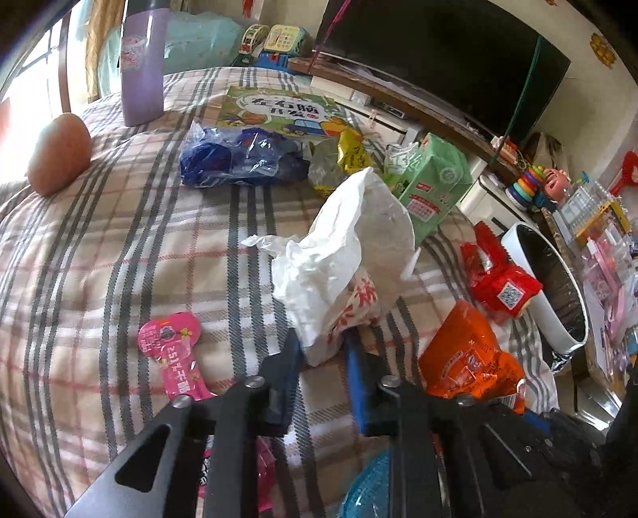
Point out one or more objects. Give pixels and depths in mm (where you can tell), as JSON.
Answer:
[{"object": "book", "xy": [279, 112], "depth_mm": 228}, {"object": "blue wrapper", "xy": [239, 159], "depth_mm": 146}, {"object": "crumpled white plastic bag", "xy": [343, 255], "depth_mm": 89}, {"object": "purple bottle", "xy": [142, 64]}, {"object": "pink wrapper", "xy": [176, 351], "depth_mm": 102}, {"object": "yellow wrapper", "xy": [351, 152], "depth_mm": 148}]

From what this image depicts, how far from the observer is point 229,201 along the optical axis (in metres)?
0.167

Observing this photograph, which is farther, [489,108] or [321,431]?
[489,108]

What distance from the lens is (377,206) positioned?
0.308ft

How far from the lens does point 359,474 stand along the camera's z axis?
0.299 ft

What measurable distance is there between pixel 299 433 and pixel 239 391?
44 millimetres

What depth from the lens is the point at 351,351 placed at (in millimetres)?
101

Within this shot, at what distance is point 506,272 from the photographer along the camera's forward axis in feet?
0.477

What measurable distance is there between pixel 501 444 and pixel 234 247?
0.535 feet

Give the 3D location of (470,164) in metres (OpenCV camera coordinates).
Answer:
(0.733, -0.541, 0.969)

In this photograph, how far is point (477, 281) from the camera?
0.163 meters

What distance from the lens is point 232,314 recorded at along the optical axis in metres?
0.124

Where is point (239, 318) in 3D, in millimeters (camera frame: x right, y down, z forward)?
(-44, 24, 124)

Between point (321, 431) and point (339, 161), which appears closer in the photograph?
point (321, 431)

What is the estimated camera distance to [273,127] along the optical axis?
199 millimetres

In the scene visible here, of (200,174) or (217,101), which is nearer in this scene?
(200,174)

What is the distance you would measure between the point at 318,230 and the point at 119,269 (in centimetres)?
12.5

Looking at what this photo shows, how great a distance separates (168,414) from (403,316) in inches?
5.33
